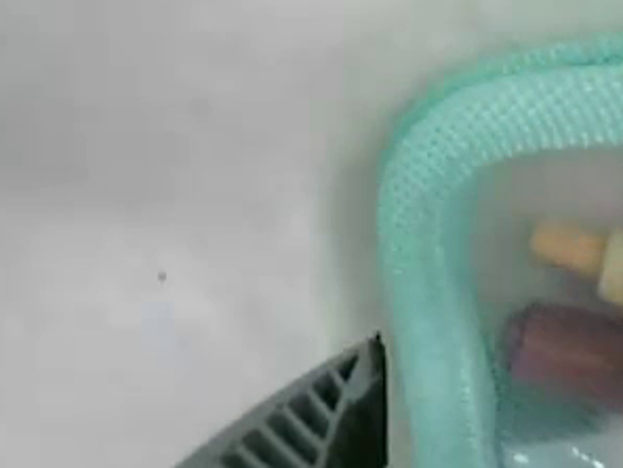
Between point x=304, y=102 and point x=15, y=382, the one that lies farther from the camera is point x=15, y=382.
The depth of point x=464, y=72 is 12.7 cm.
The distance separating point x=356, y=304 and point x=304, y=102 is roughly 3.5 cm.
